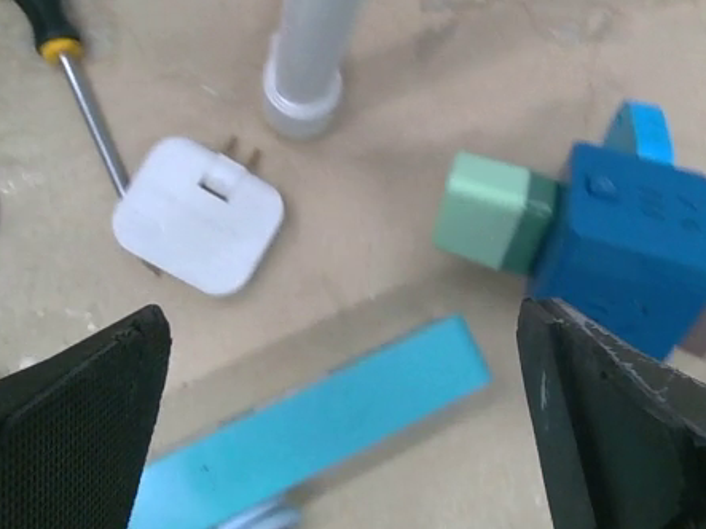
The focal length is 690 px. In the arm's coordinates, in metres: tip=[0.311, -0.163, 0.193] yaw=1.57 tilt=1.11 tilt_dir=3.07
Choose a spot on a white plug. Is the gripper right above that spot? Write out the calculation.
White plug: at (200, 207)
Going straight down, the gripper lands at: (308, 346)
Gap right in the image ~ -0.051 m
Gap up in the image ~ 0.058 m
Image right, in the arm's axes = (cos(yaw), sin(yaw)) = (cos(1.57), sin(1.57)) = (0.001, 1.000)
Image up, in the arm's axes = (-sin(yaw), cos(yaw)) = (-1.000, 0.001)
Move = gap right * image right + gap up * image up = -0.051 * (0.001, 1.000) + 0.058 * (-1.000, 0.001) = (-0.058, -0.051) m
Goal = tip + move = (0.311, -0.163) + (-0.058, -0.051) = (0.253, -0.214) m
Length of the move = sqrt((-0.058)**2 + (-0.051)**2) = 0.077 m
Lined up (within 0.02 m)? 0.077 >= 0.02, so no
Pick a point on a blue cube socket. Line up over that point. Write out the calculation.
Blue cube socket: at (631, 263)
Going straight down, the gripper lands at: (308, 346)
Gap right in the image ~ 0.106 m
Gap up in the image ~ 0.025 m
Image right, in the arm's axes = (cos(yaw), sin(yaw)) = (cos(1.57), sin(1.57)) = (0.001, 1.000)
Image up, in the arm's axes = (-sin(yaw), cos(yaw)) = (-1.000, 0.001)
Move = gap right * image right + gap up * image up = 0.106 * (0.001, 1.000) + 0.025 * (-1.000, 0.001) = (-0.025, 0.106) m
Goal = tip + move = (0.311, -0.163) + (-0.025, 0.106) = (0.286, -0.057) m
Length of the move = sqrt((-0.025)**2 + 0.106**2) = 0.109 m
Lined up to begin with (within 0.02 m)? 0.109 >= 0.02, so no
